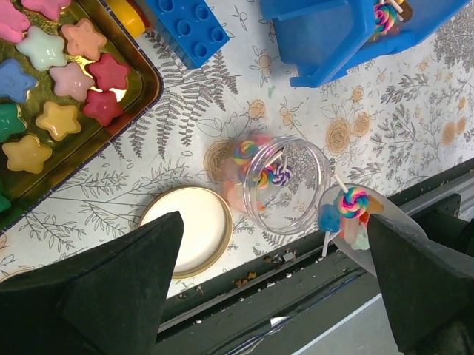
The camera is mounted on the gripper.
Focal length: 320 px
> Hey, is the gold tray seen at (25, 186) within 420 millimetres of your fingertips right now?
yes
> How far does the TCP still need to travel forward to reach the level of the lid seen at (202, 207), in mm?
84 millimetres
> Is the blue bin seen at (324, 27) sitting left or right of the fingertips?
right
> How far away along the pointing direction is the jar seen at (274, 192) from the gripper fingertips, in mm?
124 millimetres
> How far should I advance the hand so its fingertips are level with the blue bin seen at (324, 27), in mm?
152 millimetres
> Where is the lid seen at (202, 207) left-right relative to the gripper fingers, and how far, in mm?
65 millimetres to the left
